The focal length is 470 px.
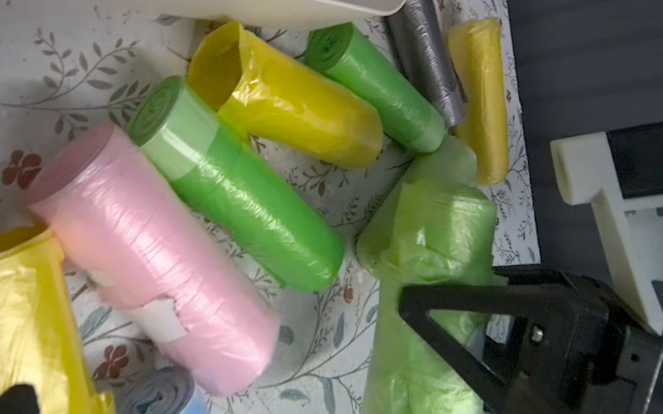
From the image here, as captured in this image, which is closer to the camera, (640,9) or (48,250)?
(48,250)

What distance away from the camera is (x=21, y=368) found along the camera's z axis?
15.2 centimetres

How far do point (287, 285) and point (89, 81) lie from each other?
17.4cm

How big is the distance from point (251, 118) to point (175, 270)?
0.09 metres

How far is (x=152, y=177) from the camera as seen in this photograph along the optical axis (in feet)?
0.63

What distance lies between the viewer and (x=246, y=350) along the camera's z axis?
0.23 metres

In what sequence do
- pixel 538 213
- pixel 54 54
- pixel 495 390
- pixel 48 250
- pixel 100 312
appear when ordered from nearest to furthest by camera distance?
pixel 48 250 < pixel 54 54 < pixel 100 312 < pixel 495 390 < pixel 538 213

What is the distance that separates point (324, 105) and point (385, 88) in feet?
0.29

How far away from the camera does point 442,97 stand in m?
0.43

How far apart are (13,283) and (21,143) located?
7.0cm

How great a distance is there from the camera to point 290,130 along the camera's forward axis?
10.65 inches

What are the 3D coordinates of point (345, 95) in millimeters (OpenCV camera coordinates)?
(7, -68, 299)

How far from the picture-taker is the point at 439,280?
0.839 ft

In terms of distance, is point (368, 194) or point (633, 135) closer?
point (633, 135)

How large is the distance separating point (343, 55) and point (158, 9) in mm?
137

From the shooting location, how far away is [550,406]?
9.5 centimetres

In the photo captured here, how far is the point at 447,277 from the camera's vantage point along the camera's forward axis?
0.26 meters

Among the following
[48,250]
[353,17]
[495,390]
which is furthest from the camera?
[353,17]

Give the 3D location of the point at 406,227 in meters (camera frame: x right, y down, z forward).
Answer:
(0.038, 0.008, 0.265)

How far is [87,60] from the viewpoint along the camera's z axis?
21.0 cm

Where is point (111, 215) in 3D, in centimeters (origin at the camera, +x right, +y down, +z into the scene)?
(-8.6, 0.3, 17.5)

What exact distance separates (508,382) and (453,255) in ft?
0.21
